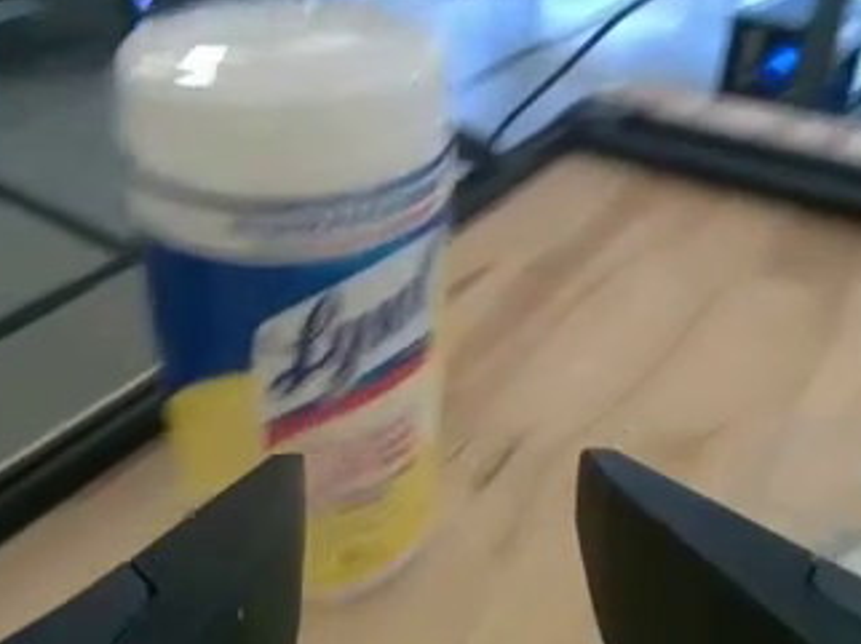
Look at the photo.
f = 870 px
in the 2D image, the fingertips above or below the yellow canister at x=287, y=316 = below
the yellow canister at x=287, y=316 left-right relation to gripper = left
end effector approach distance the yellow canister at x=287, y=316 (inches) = 6.1
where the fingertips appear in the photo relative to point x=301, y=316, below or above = below
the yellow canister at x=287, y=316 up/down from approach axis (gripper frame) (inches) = down: 1.3
